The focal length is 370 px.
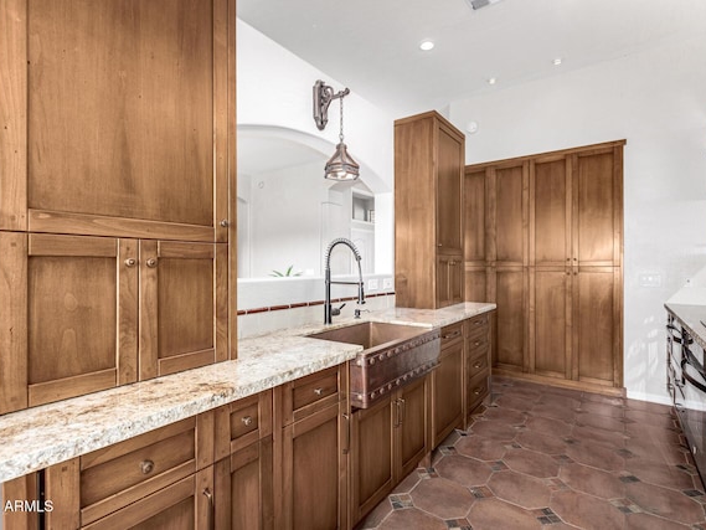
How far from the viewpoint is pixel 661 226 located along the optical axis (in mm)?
3237

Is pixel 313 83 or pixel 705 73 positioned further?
pixel 705 73

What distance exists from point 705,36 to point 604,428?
332 centimetres

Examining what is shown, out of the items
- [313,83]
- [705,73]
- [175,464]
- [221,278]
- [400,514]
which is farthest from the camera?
[705,73]

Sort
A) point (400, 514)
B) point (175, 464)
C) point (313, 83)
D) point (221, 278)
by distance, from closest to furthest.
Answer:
point (175, 464)
point (221, 278)
point (400, 514)
point (313, 83)

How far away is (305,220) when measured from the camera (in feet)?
19.1

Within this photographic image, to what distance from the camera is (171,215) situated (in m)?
1.28

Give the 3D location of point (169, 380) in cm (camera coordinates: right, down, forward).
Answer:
(-59, 37, 122)

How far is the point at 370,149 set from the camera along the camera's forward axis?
305 cm

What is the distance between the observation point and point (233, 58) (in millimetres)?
1480

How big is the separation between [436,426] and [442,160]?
6.70 feet

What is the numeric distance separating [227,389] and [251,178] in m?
5.81

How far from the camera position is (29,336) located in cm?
98

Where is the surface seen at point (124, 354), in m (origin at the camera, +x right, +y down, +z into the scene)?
(-0.69, 0.27, 1.15)

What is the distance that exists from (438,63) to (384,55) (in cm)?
56

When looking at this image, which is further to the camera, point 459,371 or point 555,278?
point 555,278

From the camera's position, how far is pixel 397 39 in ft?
9.43

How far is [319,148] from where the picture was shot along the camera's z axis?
2.65 meters

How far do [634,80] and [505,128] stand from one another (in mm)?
1158

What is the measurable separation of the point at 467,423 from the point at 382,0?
3.06m

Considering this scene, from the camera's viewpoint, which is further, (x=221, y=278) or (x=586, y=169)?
(x=586, y=169)

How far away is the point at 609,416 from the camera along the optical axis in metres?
2.99

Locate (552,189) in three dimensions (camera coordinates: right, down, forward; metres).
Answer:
(2.03, -0.77, 3.75)
